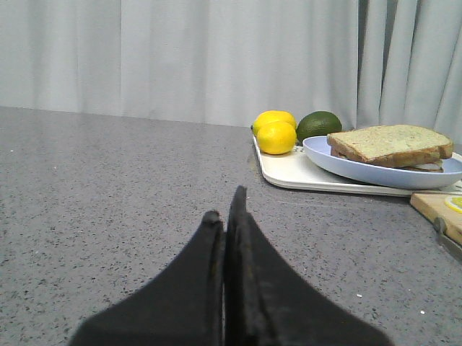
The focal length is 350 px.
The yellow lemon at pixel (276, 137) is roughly 6.7 cm across.
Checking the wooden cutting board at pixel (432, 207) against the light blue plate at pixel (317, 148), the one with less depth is the wooden cutting board.
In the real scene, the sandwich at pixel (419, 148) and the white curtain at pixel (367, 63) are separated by 34.3 cm, point to point.
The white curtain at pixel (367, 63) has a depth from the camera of 74.6 cm.
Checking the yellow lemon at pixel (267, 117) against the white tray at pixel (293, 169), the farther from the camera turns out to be the yellow lemon.
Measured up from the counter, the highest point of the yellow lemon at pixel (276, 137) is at 5.0 cm.
